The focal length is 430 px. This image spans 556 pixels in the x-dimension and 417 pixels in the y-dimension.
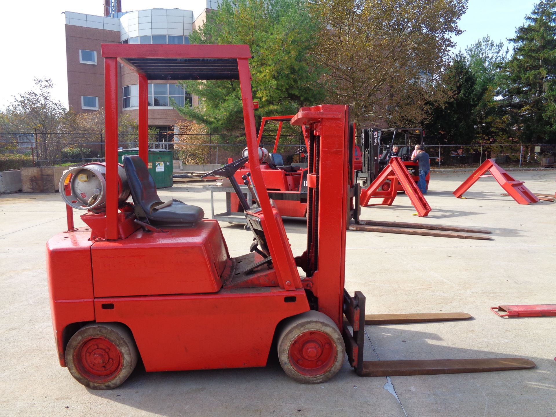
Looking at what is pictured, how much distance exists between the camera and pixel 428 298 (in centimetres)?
516

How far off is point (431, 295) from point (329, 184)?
2.79m

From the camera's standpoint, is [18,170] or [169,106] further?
[169,106]

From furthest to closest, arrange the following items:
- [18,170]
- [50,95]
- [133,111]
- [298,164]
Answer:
[133,111] → [50,95] → [18,170] → [298,164]

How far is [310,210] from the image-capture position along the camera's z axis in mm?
3861

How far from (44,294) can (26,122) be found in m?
21.3

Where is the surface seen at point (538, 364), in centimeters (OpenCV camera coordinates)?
(218, 131, 357)

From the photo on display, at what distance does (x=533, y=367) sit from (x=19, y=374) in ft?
13.8

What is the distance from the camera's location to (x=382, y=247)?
7.77 metres

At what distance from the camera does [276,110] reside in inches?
837

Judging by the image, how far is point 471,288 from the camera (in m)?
5.54

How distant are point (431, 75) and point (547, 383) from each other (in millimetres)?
26133

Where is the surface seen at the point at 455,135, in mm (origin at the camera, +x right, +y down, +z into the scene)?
(13455, -5503, 32375)

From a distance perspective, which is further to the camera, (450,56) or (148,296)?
(450,56)

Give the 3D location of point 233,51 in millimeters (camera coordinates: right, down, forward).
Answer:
(-319, -1119, 3047)

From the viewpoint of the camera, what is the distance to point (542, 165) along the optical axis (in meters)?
33.2

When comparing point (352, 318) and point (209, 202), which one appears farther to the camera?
point (209, 202)

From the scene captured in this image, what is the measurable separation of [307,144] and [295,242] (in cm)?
348

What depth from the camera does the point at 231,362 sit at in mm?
3227

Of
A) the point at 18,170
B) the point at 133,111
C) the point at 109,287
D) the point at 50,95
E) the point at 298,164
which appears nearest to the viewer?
the point at 109,287

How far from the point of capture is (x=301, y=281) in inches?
134

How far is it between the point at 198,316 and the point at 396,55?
80.1 ft

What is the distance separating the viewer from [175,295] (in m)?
3.11
